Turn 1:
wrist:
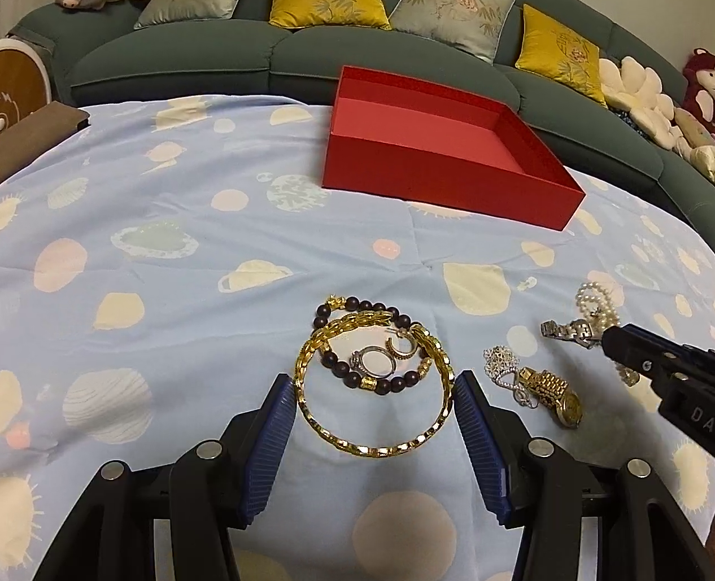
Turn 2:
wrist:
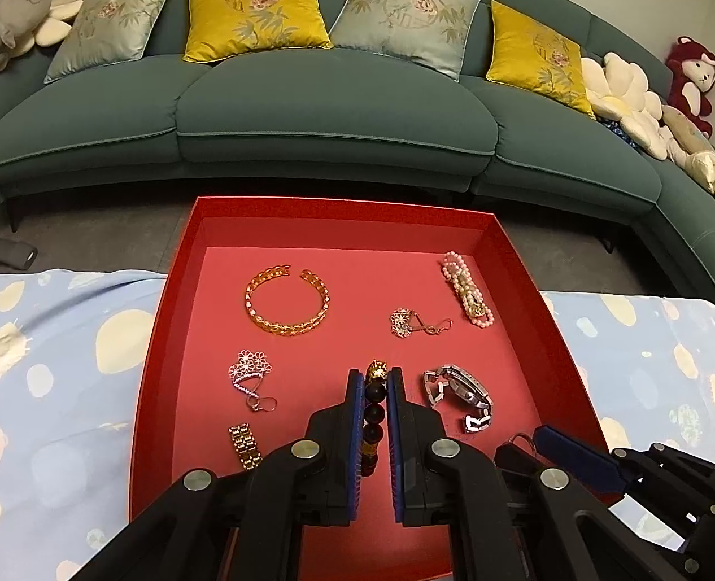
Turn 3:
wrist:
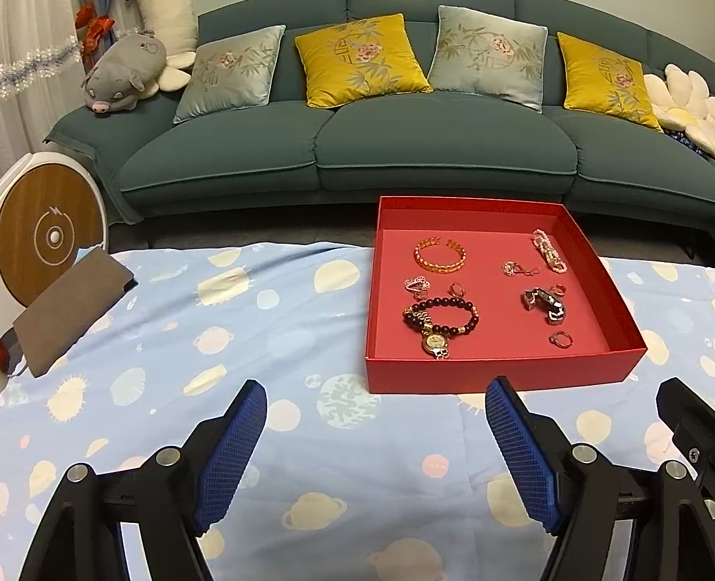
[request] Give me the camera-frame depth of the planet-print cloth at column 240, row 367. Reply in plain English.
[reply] That's 11.7 inches.
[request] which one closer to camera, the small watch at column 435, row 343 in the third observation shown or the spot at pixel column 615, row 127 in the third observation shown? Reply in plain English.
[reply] I'd say the small watch at column 435, row 343 in the third observation shown.
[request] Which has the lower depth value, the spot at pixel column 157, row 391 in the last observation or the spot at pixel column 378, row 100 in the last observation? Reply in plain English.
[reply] That's the spot at pixel column 157, row 391 in the last observation.
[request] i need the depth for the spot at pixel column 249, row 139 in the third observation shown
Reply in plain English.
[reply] 34.5 inches from the camera.
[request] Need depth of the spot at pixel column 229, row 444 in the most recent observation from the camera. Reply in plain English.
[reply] Roughly 3.3 inches from the viewpoint.
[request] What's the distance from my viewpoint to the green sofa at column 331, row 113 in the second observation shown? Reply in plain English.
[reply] It's 24.3 inches away.
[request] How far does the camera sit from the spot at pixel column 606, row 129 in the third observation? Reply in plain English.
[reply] 31.0 inches, roughly.
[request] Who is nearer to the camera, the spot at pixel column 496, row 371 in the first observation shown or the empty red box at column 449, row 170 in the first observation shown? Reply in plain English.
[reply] Pretty sure it's the spot at pixel column 496, row 371 in the first observation shown.
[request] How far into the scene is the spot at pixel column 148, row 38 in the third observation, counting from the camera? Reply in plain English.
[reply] Roughly 35.7 inches from the viewpoint.
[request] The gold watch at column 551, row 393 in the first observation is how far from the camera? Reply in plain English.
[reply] 6.8 inches.
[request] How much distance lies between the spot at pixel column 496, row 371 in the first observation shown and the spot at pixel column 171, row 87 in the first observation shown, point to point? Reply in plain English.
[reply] The distance is about 40.1 inches.
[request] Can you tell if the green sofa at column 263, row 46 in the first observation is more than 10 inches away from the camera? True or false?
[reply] True.
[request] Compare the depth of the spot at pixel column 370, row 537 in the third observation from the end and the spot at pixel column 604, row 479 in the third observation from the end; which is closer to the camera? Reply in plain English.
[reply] It's the spot at pixel column 604, row 479 in the third observation from the end.
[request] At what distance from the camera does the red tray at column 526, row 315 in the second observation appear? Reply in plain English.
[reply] 9.0 inches from the camera.
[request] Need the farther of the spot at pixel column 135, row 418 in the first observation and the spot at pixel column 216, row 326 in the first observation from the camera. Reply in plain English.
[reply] The spot at pixel column 216, row 326 in the first observation is farther.
